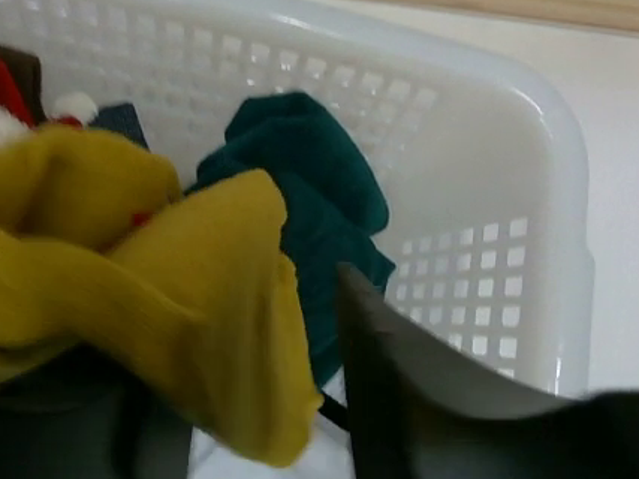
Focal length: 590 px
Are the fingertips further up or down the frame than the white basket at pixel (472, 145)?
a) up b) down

b)

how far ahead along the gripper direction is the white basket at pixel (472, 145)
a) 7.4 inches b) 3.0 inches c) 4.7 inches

b)

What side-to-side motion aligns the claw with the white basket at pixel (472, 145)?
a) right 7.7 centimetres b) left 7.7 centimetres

a)

